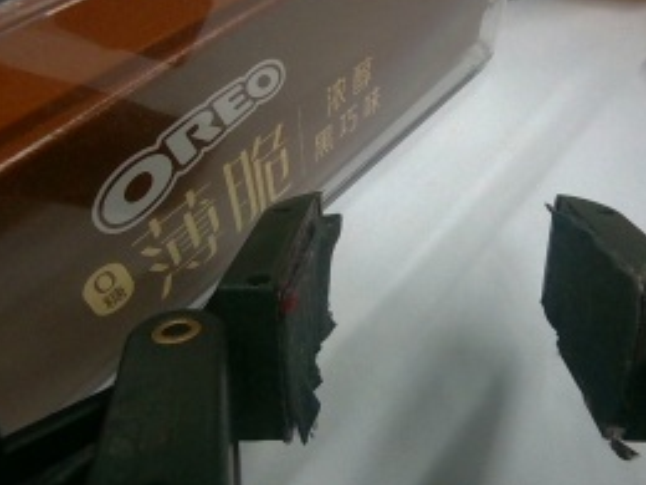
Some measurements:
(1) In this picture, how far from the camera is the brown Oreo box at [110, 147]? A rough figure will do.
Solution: Approx. 0.08m
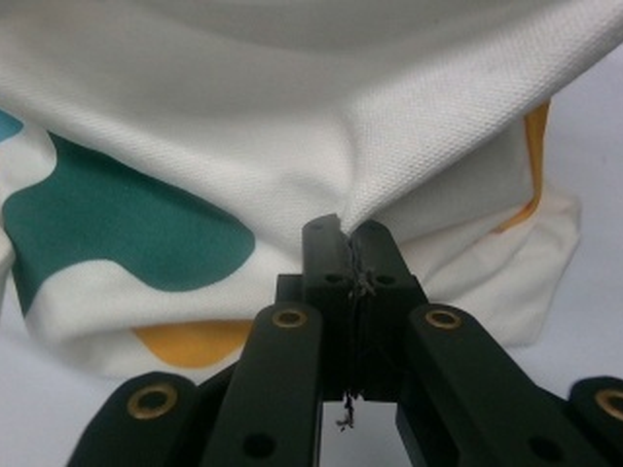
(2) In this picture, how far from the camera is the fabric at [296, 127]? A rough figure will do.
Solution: Approx. 0.13m
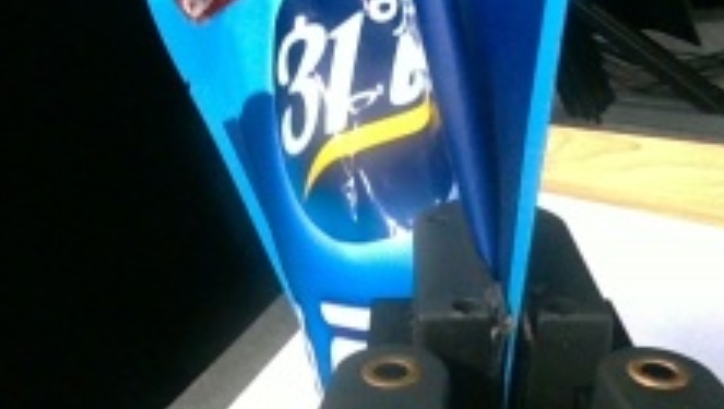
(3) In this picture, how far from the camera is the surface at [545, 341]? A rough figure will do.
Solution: Approx. 0.08m
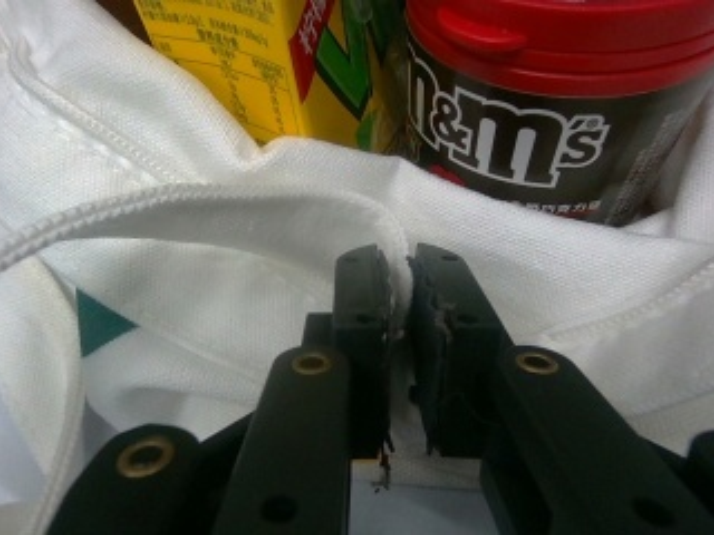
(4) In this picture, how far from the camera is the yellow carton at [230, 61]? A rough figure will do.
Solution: Approx. 0.10m
